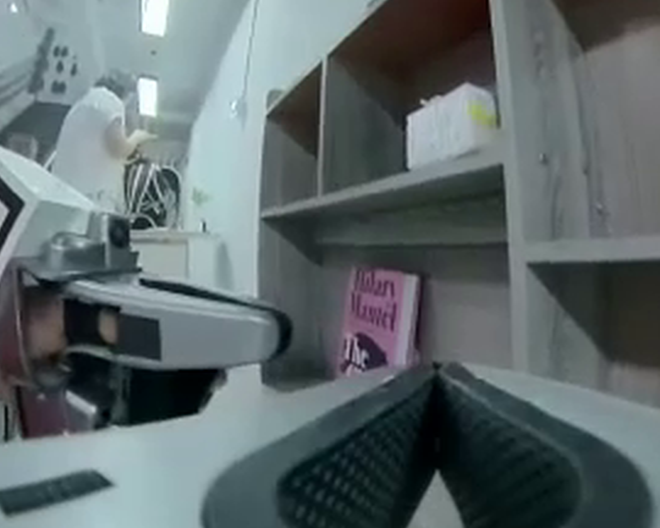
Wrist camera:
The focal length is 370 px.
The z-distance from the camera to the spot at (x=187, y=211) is 246.2 cm.
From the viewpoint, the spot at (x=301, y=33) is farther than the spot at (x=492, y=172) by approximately 76.0 cm.
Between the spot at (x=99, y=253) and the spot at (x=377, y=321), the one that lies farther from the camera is the spot at (x=377, y=321).
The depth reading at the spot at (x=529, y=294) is 21.2 cm.
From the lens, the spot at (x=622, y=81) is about 22.5 cm away.
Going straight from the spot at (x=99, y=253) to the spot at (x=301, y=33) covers 105.5 cm.
